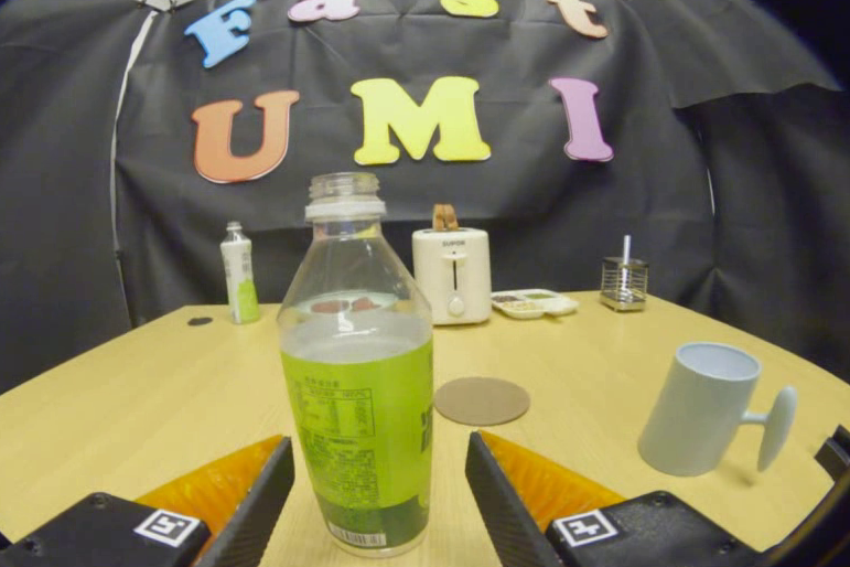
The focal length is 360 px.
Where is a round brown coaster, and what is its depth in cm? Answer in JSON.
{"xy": [476, 400], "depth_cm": 31.8}
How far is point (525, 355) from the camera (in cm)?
41.3
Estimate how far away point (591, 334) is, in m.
0.457
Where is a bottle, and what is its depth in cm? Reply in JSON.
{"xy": [354, 316], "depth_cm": 12.0}
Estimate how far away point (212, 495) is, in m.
0.088
